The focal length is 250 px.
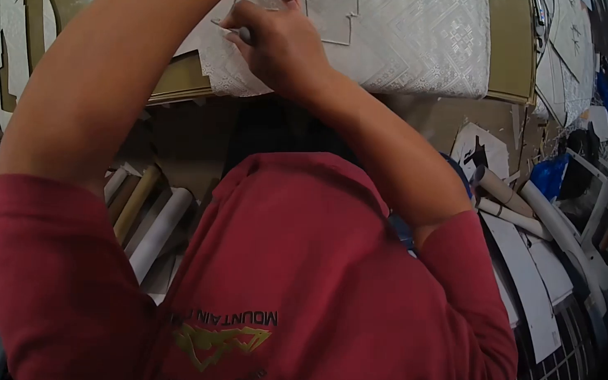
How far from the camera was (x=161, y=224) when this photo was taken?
129.9cm

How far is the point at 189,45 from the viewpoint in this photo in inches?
11.02

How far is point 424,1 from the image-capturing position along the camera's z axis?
0.796 feet

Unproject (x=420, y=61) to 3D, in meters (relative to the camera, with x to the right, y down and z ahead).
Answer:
(0.166, -0.166, 0.285)

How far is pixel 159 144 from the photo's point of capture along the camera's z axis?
51.25 inches

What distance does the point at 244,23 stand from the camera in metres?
0.192

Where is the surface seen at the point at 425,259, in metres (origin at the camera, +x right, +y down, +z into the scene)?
(0.135, 0.077, 0.248)

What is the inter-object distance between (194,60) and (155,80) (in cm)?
19.1

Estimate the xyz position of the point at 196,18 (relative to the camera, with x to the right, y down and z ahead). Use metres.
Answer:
(-0.075, -0.124, 0.140)

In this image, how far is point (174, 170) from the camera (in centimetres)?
142.6

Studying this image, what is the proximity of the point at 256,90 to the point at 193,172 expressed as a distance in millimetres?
1303

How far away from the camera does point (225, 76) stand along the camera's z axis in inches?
11.90

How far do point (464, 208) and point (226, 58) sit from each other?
351 mm

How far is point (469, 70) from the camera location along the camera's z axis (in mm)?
282

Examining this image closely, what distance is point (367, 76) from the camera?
299 millimetres
